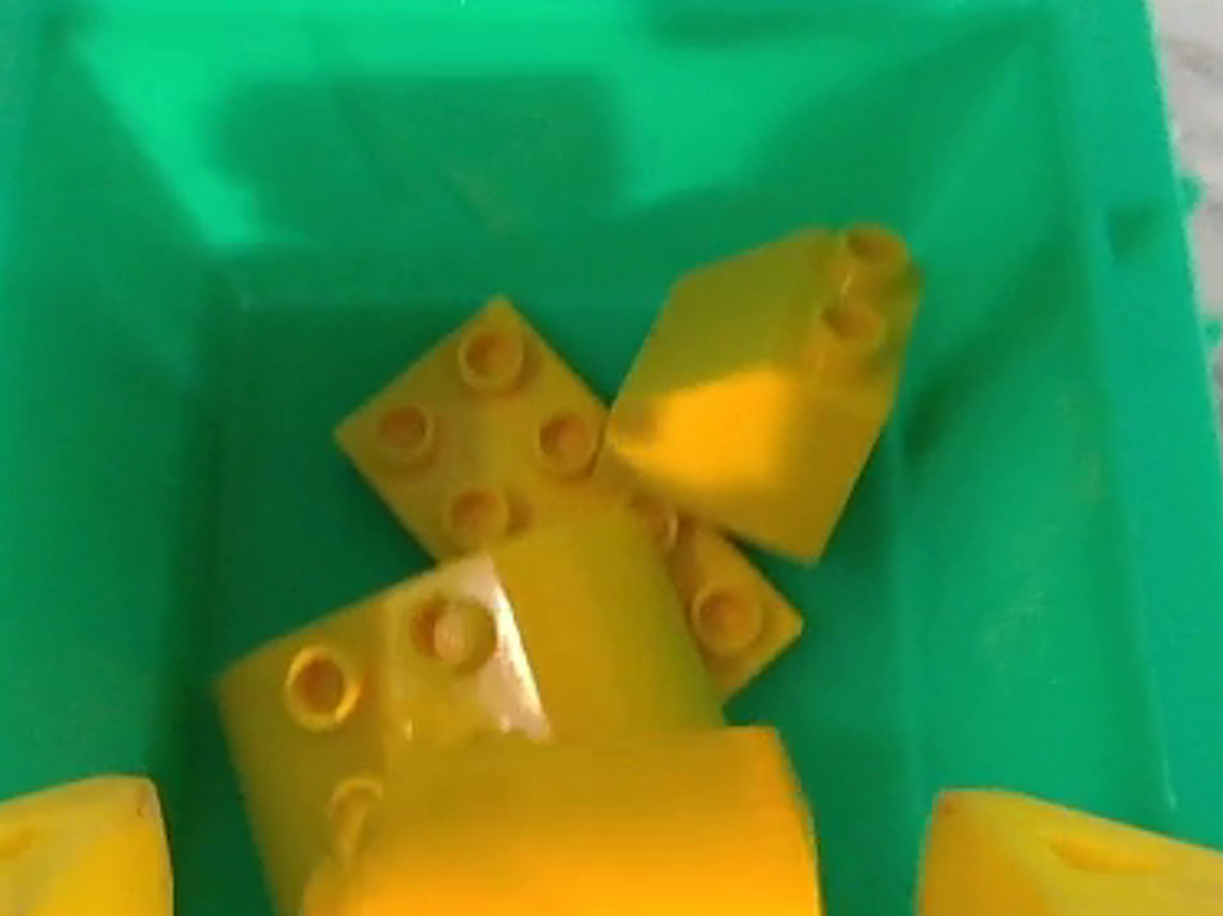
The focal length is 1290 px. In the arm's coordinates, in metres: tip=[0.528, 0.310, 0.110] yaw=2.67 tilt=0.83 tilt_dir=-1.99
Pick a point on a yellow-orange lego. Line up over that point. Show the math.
Yellow-orange lego: pixel (479, 446)
Spot straight below the gripper: (585, 873)
Error right in the image: about -0.014 m
Error up in the image: about 0.056 m
Image right, in the arm's axes = (cos(yaw), sin(yaw)) = (cos(2.67), sin(2.67)) = (-0.891, 0.454)
Image up, in the arm's axes = (-sin(yaw), cos(yaw)) = (-0.454, -0.891)
Move = error right * image right + error up * image up = -0.014 * (-0.891, 0.454) + 0.056 * (-0.454, -0.891) = (-0.013, -0.056) m
Goal = tip + move = (0.528, 0.310) + (-0.013, -0.056) = (0.515, 0.254) m
Distance to move = sqrt((-0.013)^2 + (-0.056)^2) = 0.057 m
Lined up before moving (within 0.02 m)? 0.057 >= 0.02, so no
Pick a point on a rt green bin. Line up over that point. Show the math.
Rt green bin: pixel (237, 165)
Spot straight below the gripper: (585, 873)
Error right in the image: about -0.041 m
Error up in the image: about 0.080 m
Image right, in the arm's axes = (cos(yaw), sin(yaw)) = (cos(2.67), sin(2.67)) = (-0.891, 0.454)
Image up, in the arm's axes = (-sin(yaw), cos(yaw)) = (-0.454, -0.891)
Move = error right * image right + error up * image up = -0.041 * (-0.891, 0.454) + 0.080 * (-0.454, -0.891) = (0.000, -0.090) m
Goal = tip + move = (0.528, 0.310) + (0.000, -0.090) = (0.528, 0.220) m
Distance to move = sqrt(0.000^2 + (-0.090)^2) = 0.090 m
Lined up before moving (within 0.02 m)? 0.090 >= 0.02, so no
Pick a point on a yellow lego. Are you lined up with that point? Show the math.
Yellow lego: pixel (753, 404)
Spot straight below the gripper: (585, 873)
Error right in the image: about 0.022 m
Error up in the image: about 0.053 m
Image right, in the arm's axes = (cos(yaw), sin(yaw)) = (cos(2.67), sin(2.67)) = (-0.891, 0.454)
Image up, in the arm's axes = (-sin(yaw), cos(yaw)) = (-0.454, -0.891)
Move = error right * image right + error up * image up = 0.022 * (-0.891, 0.454) + 0.053 * (-0.454, -0.891) = (-0.044, -0.037) m
Goal = tip + move = (0.528, 0.310) + (-0.044, -0.037) = (0.484, 0.273) m
Distance to move = sqrt((-0.044)^2 + (-0.037)^2) = 0.057 m
Lined up (within 0.02 m)? 0.057 >= 0.02, so no
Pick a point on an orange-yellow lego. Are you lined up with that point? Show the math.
Orange-yellow lego: pixel (544, 639)
Spot straight below the gripper: (585, 873)
Error right in the image: about -0.004 m
Error up in the image: about 0.025 m
Image right, in the arm's axes = (cos(yaw), sin(yaw)) = (cos(2.67), sin(2.67)) = (-0.891, 0.454)
Image up, in the arm's axes = (-sin(yaw), cos(yaw)) = (-0.454, -0.891)
Move = error right * image right + error up * image up = -0.004 * (-0.891, 0.454) + 0.025 * (-0.454, -0.891) = (-0.008, -0.024) m
Goal = tip + move = (0.528, 0.310) + (-0.008, -0.024) = (0.520, 0.286) m
Distance to move = sqrt((-0.008)^2 + (-0.024)^2) = 0.025 m
Lined up (within 0.02 m)? 0.025 >= 0.02, so no
